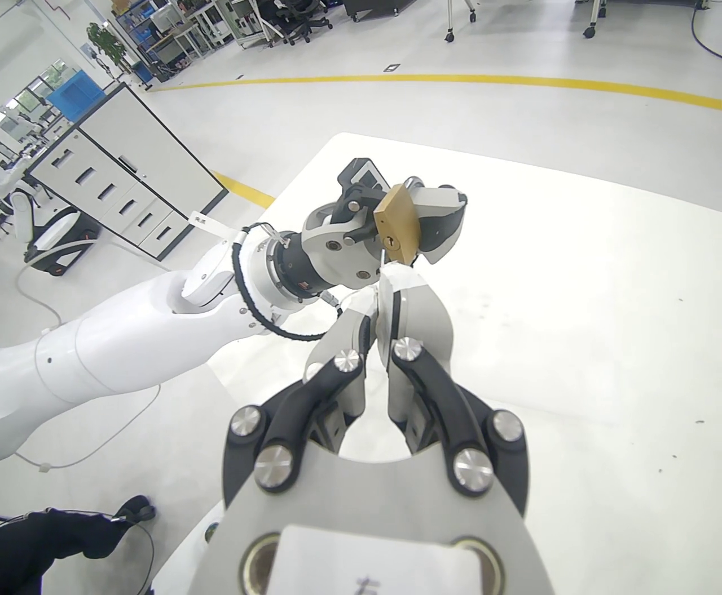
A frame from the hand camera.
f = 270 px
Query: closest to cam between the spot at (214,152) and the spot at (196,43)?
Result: The spot at (214,152)
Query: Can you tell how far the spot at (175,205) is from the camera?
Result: About 2.05 metres
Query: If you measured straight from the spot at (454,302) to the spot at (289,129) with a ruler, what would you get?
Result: About 2.75 metres
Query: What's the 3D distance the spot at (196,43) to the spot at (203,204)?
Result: About 4.81 metres
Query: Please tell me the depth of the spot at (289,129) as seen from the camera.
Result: About 2.51 metres
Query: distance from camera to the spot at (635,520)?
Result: About 0.22 metres
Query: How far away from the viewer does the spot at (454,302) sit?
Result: About 0.38 metres
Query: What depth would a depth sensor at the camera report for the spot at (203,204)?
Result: About 2.21 metres
